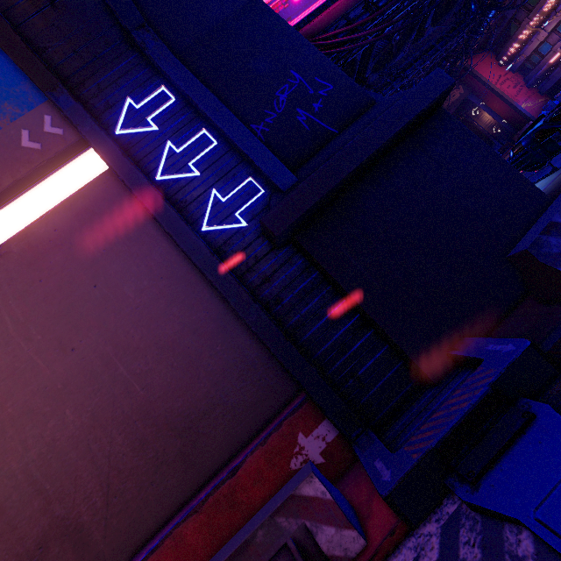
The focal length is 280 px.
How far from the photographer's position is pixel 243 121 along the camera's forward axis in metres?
5.88

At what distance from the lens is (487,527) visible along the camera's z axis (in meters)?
2.47

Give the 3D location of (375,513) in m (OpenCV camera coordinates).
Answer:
(1.14, 2.79, 3.36)

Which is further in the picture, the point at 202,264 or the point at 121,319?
the point at 121,319

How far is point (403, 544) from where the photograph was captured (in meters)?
2.93

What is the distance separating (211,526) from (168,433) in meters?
1.62

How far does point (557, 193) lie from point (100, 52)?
1182 centimetres

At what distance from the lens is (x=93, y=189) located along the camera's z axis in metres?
6.11

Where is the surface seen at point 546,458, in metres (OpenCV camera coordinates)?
(2.34, 1.57, 2.46)

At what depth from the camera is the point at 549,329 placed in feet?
11.8

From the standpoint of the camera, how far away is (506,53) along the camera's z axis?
36.2 m

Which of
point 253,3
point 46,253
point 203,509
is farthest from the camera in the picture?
point 253,3

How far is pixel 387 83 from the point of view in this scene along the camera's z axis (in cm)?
2191

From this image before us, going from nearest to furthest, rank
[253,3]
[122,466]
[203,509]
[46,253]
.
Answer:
1. [203,509]
2. [122,466]
3. [46,253]
4. [253,3]

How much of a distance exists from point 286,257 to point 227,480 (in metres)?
3.85

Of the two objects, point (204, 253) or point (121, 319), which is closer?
point (204, 253)

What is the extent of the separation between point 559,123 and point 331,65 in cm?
999

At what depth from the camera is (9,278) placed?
5711 millimetres

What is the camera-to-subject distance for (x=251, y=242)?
533 cm

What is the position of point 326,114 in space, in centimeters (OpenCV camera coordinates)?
(96, -348, 587)

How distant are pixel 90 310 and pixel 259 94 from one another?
5682 mm

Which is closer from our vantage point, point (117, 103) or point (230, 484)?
point (230, 484)

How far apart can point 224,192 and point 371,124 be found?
2.96m
